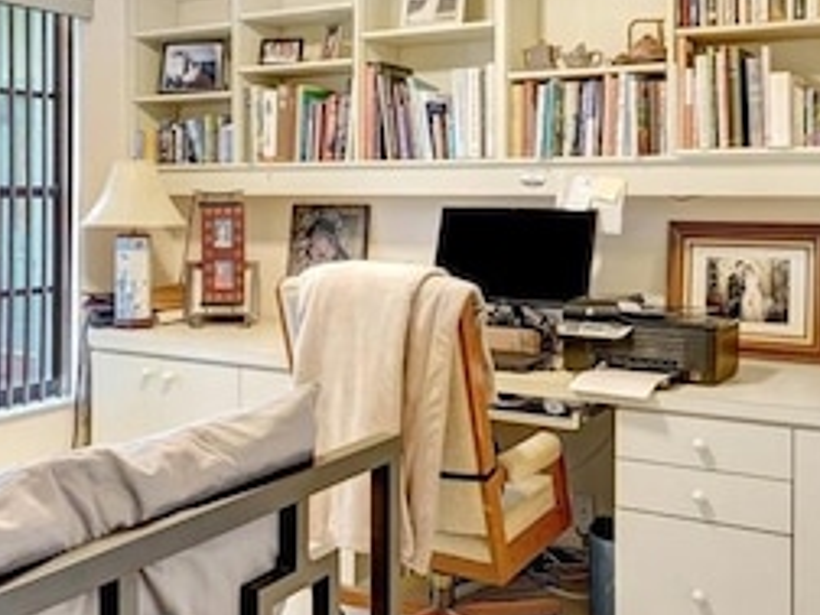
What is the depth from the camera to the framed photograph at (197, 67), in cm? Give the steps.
Edge pixels: (159, 67), (226, 67)
Actual size across the view ≈ 26.2 cm
Size in pixels = 226 − 159 = 67 px
Focal length ≈ 1050 px
Distance from the camera = focal length × actual size / size in pixels = 1050 × 26.2 / 67 = 410.6 cm
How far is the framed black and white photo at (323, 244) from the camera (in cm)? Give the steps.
Edge pixels: (288, 240), (368, 240)
Actual size across the view ≈ 29.6 cm
Size in pixels = 368 − 288 = 80 px
Distance from the camera = focal length × actual size / size in pixels = 1050 × 29.6 / 80 = 388.5 cm
